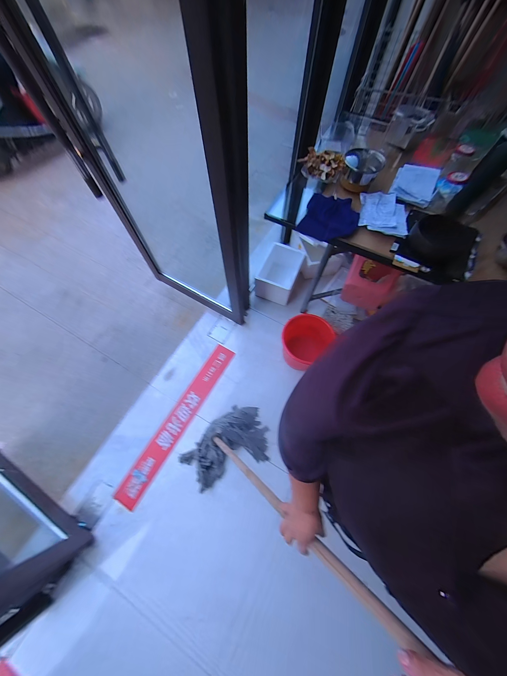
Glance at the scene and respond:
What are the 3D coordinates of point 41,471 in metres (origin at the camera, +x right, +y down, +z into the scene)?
(-1.227, 0.770, 1.270)

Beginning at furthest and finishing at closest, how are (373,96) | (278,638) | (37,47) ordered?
(373,96)
(278,638)
(37,47)

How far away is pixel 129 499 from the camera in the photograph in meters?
1.154

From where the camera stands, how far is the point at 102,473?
1223mm

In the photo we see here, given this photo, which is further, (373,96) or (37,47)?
(373,96)

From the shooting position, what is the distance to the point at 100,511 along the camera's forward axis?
3.740ft

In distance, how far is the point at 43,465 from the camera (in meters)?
1.287

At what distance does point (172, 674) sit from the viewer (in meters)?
1.239

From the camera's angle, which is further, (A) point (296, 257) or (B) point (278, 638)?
(A) point (296, 257)

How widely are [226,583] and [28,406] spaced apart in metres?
1.614

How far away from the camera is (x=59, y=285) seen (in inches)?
74.11

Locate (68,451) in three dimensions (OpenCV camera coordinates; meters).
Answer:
(-1.117, 0.684, 1.323)

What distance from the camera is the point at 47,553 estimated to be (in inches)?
37.43

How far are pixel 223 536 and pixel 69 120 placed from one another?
1.984 m

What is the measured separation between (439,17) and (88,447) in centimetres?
353.4

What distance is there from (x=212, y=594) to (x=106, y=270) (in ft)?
7.695

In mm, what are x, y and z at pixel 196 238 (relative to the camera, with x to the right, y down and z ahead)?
(-531, -916, 2028)

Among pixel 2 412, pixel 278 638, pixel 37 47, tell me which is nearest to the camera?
pixel 37 47

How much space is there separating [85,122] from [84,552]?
1.924 meters

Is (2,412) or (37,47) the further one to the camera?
(2,412)

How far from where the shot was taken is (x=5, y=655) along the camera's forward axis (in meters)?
0.932

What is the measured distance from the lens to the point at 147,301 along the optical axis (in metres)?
1.814

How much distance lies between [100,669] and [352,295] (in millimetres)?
2440
